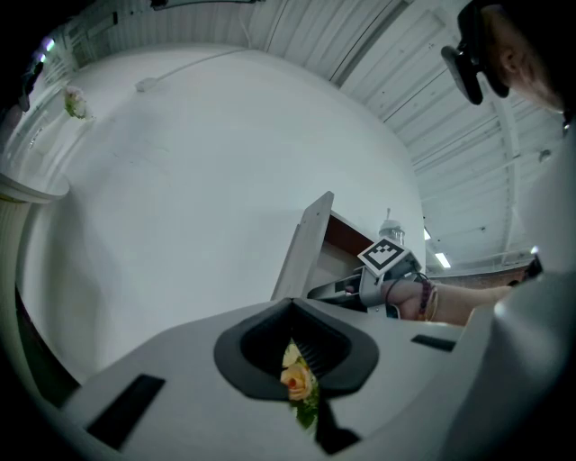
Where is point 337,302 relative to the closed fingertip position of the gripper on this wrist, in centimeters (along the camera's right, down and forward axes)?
(7.7, 7.4, 10.4)

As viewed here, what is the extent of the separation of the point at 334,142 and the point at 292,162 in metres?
0.29

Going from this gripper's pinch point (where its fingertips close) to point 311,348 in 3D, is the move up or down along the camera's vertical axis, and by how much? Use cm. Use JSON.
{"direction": "down", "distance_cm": 3.0}

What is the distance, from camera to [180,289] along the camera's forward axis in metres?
0.25

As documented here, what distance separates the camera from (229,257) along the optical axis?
30.3cm

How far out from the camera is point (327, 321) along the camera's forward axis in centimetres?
6.8

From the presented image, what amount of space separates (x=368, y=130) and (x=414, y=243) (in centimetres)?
84.3

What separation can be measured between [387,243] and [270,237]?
26.1 centimetres

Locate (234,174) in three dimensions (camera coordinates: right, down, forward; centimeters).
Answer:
(-15.2, -15.9, 35.2)

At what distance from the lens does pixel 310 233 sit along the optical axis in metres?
0.28

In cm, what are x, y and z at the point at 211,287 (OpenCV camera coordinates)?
(-17.7, 13.1, 27.3)

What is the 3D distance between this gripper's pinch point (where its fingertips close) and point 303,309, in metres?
0.02

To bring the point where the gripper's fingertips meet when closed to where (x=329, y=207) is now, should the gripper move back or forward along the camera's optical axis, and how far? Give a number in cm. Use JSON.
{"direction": "forward", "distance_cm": 16.1}

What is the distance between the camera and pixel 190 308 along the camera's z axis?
24.4 centimetres

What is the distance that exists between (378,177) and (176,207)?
0.87m

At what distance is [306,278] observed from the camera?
221 mm

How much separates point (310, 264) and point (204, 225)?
0.26 m

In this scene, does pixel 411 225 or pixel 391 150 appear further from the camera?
pixel 391 150

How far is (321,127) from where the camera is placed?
55.2cm

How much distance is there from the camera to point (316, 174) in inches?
18.10

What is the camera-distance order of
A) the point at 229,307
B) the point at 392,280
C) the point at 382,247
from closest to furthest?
the point at 392,280 → the point at 382,247 → the point at 229,307

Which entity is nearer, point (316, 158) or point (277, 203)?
point (277, 203)

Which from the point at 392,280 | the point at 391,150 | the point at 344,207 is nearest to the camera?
the point at 392,280

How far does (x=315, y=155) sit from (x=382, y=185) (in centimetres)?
42.1

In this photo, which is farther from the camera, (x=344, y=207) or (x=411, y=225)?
(x=411, y=225)

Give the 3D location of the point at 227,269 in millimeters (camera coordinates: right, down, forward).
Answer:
(-143, 92, 295)

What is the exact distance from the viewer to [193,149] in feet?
1.05
